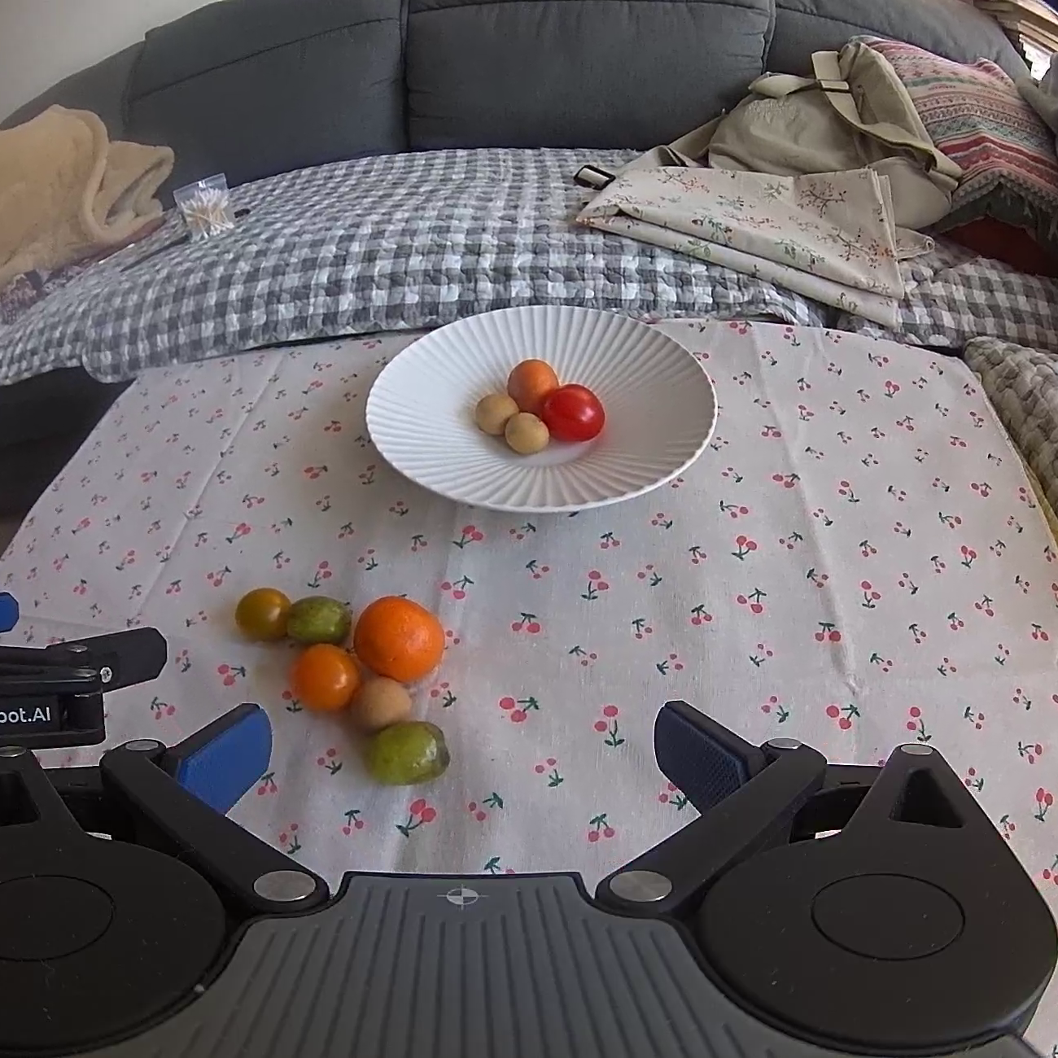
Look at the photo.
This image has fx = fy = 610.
Input: Identify whichever of the green fruit near (406, 754) and the white ribbed plate lies farther from the camera.
Output: The white ribbed plate.
Input: In this image, is the green fruit near (406, 754) narrower than 2 inches?
Output: Yes.
Input: Which is the far one, the small orange tomato near (325, 674) or the tan round fruit near (524, 431)?
Output: The tan round fruit.
Input: Estimate the real-world distance between the green fruit near (406, 754) and the small orange tomato near (325, 674). Use inches.
Output: 2.2 inches.
Input: Please estimate how far the white ribbed plate near (659, 398) lies from the tan round fruit near (524, 431). Use inches.
Output: 3.6 inches.
